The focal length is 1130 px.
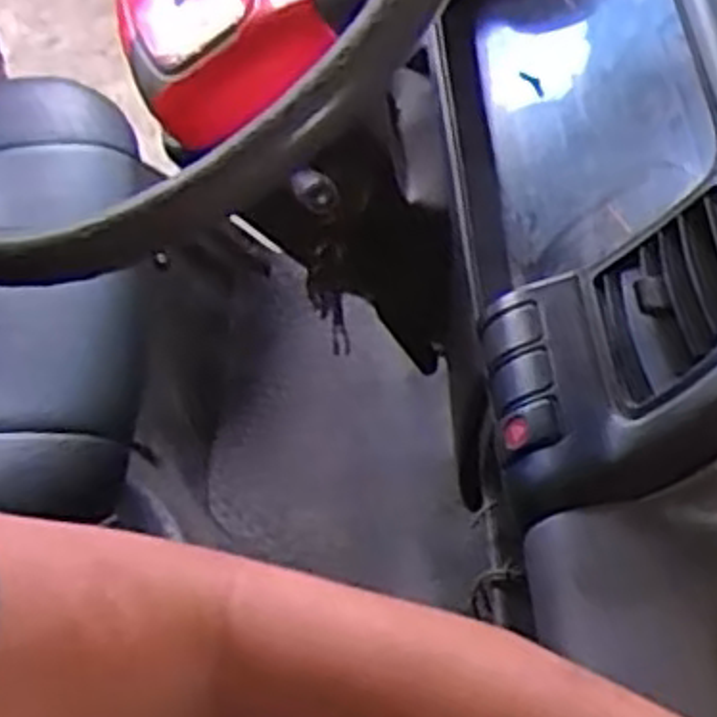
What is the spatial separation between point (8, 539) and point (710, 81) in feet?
1.23

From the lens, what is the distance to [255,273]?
129.3 cm

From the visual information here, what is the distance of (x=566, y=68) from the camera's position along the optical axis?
890 mm

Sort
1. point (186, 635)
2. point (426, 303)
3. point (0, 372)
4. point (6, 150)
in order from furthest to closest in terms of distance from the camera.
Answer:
point (6, 150) → point (0, 372) → point (426, 303) → point (186, 635)

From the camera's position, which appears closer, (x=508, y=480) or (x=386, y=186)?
(x=508, y=480)

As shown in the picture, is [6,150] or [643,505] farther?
[6,150]

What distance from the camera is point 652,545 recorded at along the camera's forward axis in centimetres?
49.6

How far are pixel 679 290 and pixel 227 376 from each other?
0.70 m

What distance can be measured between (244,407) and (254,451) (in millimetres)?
54

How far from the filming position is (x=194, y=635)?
1.201 feet

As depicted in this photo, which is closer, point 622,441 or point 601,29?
point 622,441

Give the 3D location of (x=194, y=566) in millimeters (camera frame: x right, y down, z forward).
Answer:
(-55, 70, 396)

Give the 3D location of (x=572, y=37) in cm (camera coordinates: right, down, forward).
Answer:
(16.8, -25.3, 86.2)

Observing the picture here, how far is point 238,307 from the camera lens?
132.0 centimetres

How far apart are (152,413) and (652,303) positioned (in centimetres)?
73.1

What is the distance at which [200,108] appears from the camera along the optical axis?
0.61m

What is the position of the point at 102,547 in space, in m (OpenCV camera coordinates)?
(-0.083, 0.061, 0.383)

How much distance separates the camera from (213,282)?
1.28 metres

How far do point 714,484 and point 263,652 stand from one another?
22.5 centimetres

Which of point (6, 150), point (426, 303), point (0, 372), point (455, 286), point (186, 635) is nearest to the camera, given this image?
point (186, 635)

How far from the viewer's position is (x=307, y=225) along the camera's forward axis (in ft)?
2.28

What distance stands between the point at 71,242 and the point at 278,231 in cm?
18.6

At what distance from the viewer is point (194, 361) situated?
1.14m
